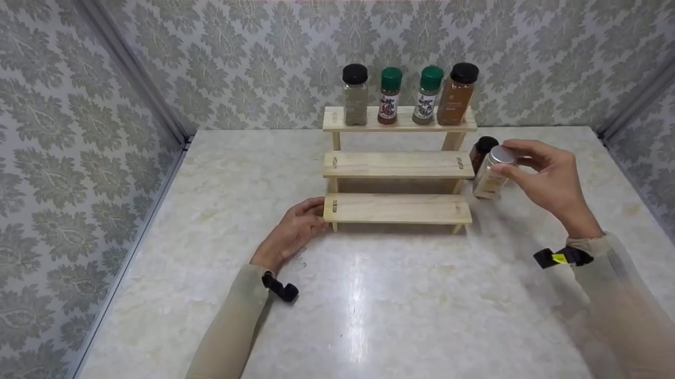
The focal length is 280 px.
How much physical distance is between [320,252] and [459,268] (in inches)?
10.88

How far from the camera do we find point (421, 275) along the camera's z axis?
536 mm

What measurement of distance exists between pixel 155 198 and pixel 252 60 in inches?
17.20

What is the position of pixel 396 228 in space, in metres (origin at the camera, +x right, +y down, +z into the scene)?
(0.116, 0.085, 0.596)

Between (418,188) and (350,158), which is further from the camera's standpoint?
(418,188)

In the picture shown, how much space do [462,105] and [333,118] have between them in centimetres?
23.8

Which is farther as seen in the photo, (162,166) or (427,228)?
(162,166)

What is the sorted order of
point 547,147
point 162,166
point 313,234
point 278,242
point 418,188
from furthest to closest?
point 162,166 > point 418,188 > point 313,234 > point 278,242 > point 547,147

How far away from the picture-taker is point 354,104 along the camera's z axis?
0.493 m

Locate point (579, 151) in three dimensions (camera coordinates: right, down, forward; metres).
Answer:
(0.595, -0.094, 0.699)

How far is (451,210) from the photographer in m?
0.561

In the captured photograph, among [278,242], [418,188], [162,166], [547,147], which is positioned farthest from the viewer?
[162,166]

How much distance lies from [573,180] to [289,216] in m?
0.473

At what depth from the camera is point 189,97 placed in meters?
0.718

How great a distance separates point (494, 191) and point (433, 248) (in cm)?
16.0

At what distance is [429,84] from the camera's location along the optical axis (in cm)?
47.3

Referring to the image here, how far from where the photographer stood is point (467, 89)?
1.547 ft

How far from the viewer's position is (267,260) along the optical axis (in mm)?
511

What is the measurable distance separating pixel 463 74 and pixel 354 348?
1.617ft

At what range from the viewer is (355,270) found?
54.9 centimetres

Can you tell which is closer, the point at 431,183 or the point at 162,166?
the point at 431,183

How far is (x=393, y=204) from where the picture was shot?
1.870 ft

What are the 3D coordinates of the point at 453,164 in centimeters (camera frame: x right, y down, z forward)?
(22.0, -5.0, 55.2)
